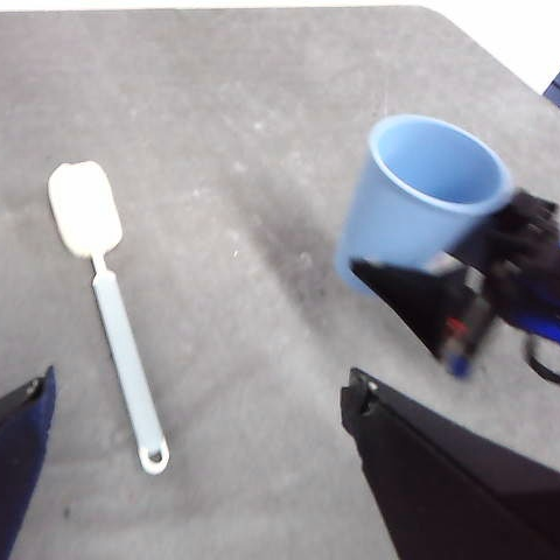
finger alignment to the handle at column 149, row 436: 38 mm left / 170 mm down
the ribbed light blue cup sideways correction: 166 mm right
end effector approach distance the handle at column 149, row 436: 207 mm
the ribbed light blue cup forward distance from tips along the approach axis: 269 mm
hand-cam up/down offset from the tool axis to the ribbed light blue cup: 5 mm up
